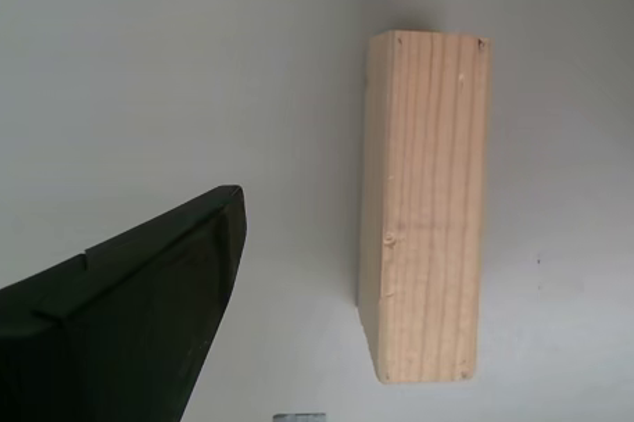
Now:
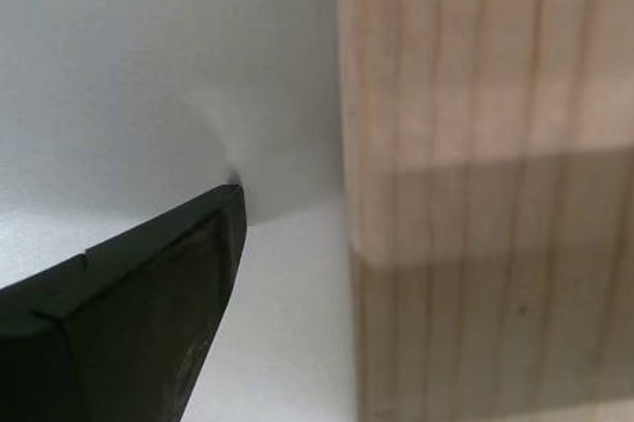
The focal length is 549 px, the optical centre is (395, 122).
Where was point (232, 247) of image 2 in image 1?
on the gripper
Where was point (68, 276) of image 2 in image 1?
on the gripper
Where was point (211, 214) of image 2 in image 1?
on the gripper
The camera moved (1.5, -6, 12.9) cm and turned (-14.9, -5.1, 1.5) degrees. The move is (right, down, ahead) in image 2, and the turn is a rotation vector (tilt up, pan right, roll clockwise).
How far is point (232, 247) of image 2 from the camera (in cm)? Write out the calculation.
Same point in image 1: it moves with the camera, so can't triangulate
Depth by eye ≈ 9.9 cm
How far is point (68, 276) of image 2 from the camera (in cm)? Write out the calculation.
Same point in image 1: it moves with the camera, so can't triangulate
Depth by eye ≈ 6.7 cm
